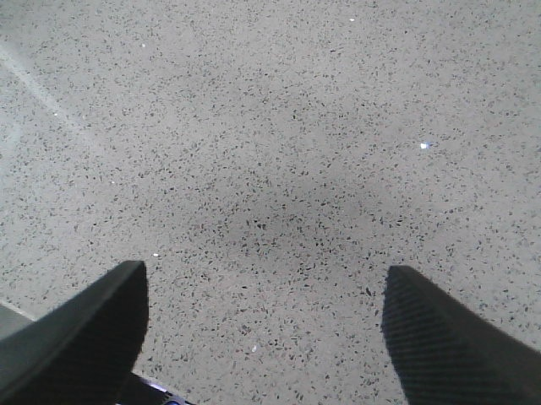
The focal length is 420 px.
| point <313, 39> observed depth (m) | 0.354 |
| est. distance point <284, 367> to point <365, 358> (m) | 0.051 |
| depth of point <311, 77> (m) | 0.340 |
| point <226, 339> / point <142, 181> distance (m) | 0.131 |
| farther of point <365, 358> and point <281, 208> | point <281, 208> |
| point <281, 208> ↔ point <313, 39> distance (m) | 0.154 |
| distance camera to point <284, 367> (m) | 0.262 |
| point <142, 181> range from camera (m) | 0.314 |
